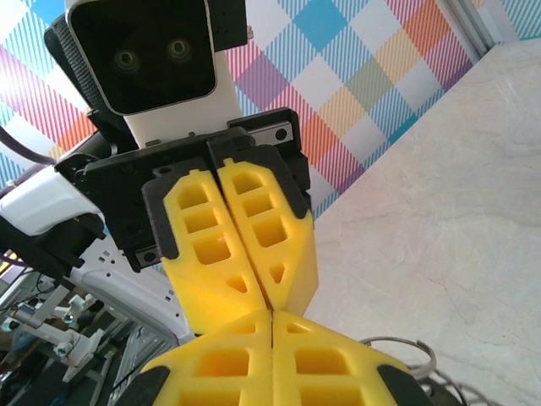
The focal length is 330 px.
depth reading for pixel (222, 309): 9.9 cm
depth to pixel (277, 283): 10.0 cm
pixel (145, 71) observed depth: 12.2 cm
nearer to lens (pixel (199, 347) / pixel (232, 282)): pixel (199, 347)
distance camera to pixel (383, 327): 44.2 cm
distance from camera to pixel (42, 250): 40.8 cm
